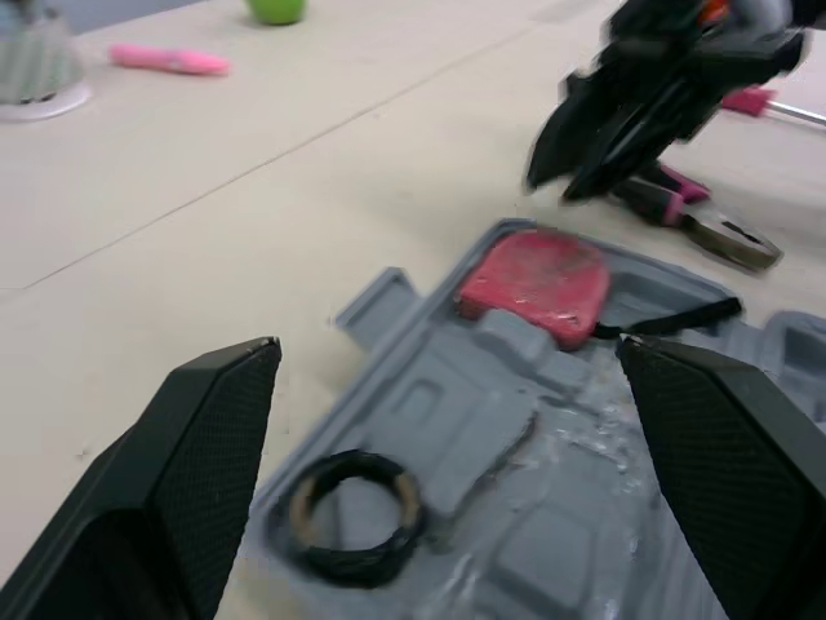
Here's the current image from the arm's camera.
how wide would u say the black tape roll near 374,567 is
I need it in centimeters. It's about 4.3 centimeters across.
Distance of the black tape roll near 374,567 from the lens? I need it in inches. 5.9 inches, roughly.
